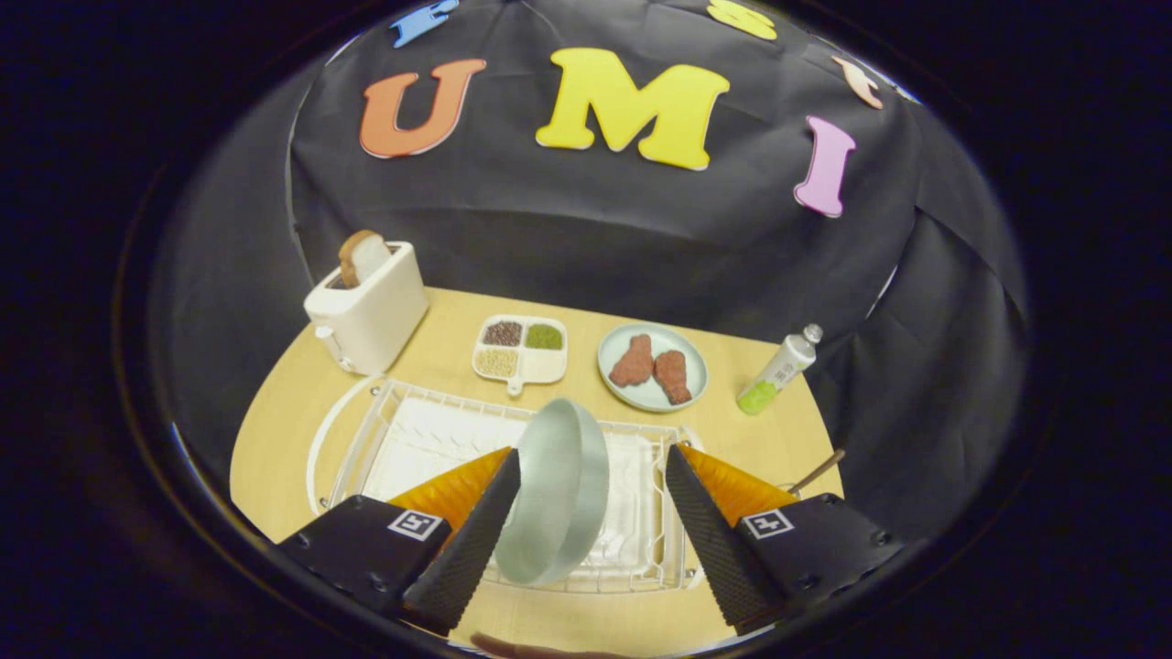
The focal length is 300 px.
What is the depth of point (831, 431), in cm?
72.8
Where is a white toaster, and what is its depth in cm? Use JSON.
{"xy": [363, 317], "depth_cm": 31.6}
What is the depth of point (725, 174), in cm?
47.0
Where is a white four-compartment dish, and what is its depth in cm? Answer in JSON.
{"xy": [538, 369], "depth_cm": 46.5}
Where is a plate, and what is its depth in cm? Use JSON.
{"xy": [645, 396], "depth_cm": 46.1}
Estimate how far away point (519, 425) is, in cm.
37.9
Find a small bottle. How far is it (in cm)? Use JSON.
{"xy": [791, 360], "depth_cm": 37.0}
